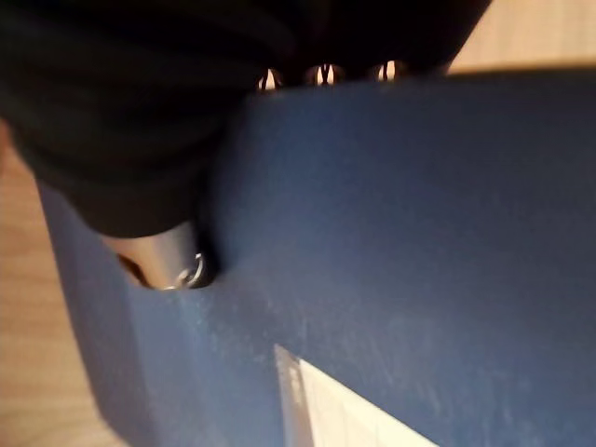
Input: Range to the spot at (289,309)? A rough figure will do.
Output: 8 centimeters
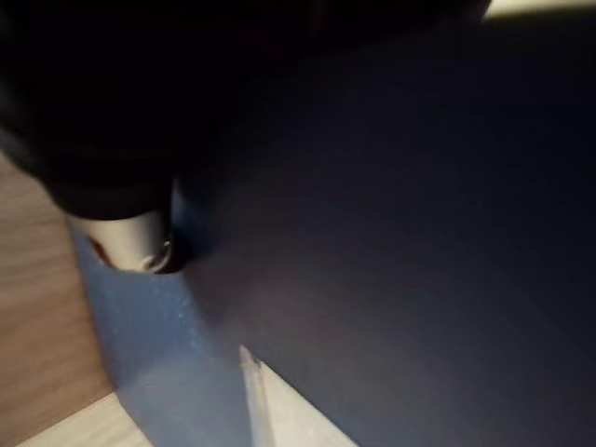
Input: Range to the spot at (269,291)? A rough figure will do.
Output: 9 centimeters
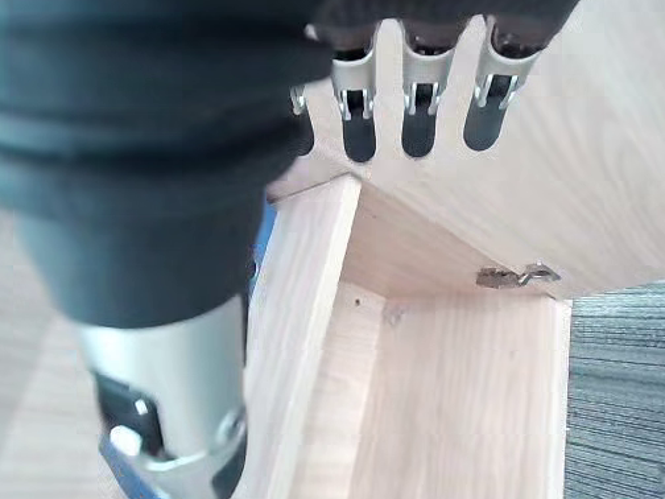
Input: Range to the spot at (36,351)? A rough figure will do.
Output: 42 centimeters
